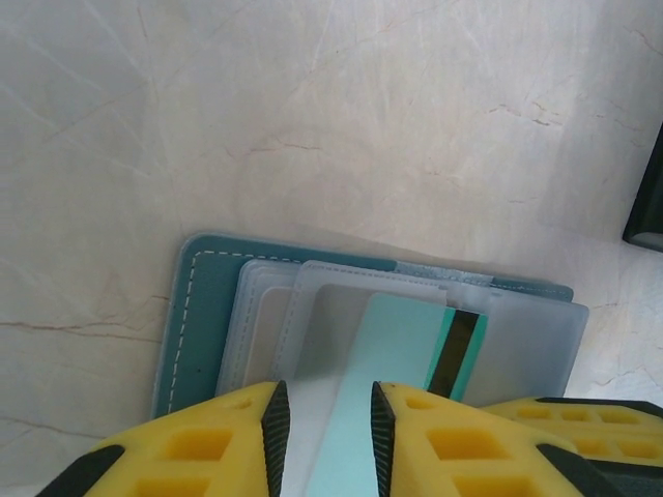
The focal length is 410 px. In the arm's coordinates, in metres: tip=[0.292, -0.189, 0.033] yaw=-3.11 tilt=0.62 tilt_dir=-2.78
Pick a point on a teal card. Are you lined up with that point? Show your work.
Teal card: pixel (399, 331)
Going straight down, the gripper lands at: (307, 383)
Error right in the image ≈ 0.027 m
Error up in the image ≈ 0.007 m
Image right, in the arm's axes = (cos(yaw), sin(yaw)) = (cos(-3.11), sin(-3.11)) = (-1.000, -0.032)
Image up, in the arm's axes = (-sin(yaw), cos(yaw)) = (0.032, -1.000)
Move = error right · image right + error up · image up = 0.027 · (-1.000, -0.032) + 0.007 · (0.032, -1.000) = (-0.027, -0.008) m
New position = tip + move = (0.292, -0.189) + (-0.027, -0.008) = (0.265, -0.197) m
Length of the move = √((-0.027)² + (-0.008)²) = 0.028 m
Lined up (within 0.02 m)? 0.028 ≥ 0.02, so no
